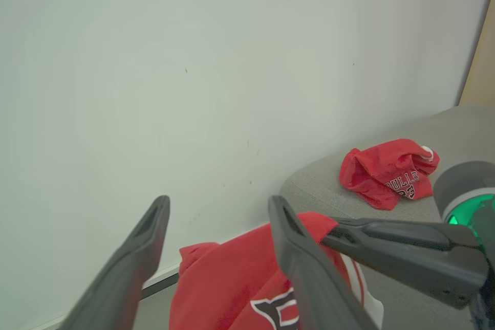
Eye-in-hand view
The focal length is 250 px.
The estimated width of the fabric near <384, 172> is 12.0 centimeters.
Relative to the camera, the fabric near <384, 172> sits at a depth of 45.5 centimeters.
